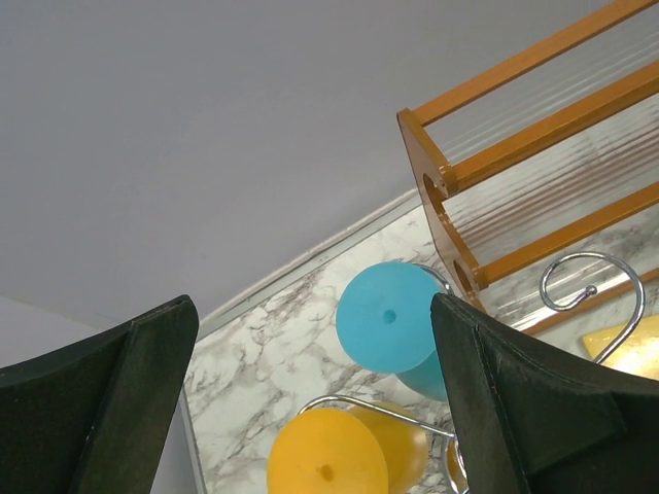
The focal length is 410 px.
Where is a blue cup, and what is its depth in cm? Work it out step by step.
Location: (383, 311)
Endpoints: (390, 373), (394, 263)
Size in the image = √((394 − 390)² + (373 − 263)²) = 110 px
Physical size ≈ 7.2 cm
Distance from the camera = focal length × physical size ÷ size in the image = 410 × 7.2 ÷ 110 = 26.8 cm
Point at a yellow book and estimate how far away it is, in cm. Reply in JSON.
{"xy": [636, 355], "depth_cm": 47.7}
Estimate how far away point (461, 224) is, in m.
0.652
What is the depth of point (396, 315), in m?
0.266
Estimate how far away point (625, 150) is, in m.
0.614
